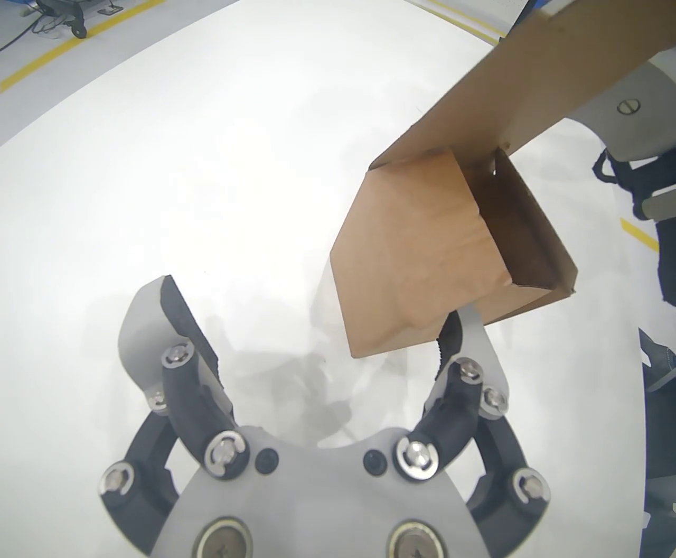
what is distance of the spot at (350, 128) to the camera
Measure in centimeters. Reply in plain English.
The camera is separated from the spot at (350, 128) by 25 cm.
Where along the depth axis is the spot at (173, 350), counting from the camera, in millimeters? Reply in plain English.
The spot at (173, 350) appears at a camera distance of 75 mm.
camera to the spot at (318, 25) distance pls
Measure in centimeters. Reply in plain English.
Along the camera's viewing axis, the spot at (318, 25) is 33 cm out.
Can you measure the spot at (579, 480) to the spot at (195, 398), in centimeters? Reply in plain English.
A string stretched from the spot at (579, 480) to the spot at (195, 398) would measure 26 cm.
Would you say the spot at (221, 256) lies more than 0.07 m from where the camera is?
Yes
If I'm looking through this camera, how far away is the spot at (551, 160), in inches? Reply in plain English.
Measured from the camera, the spot at (551, 160) is 12 in away.
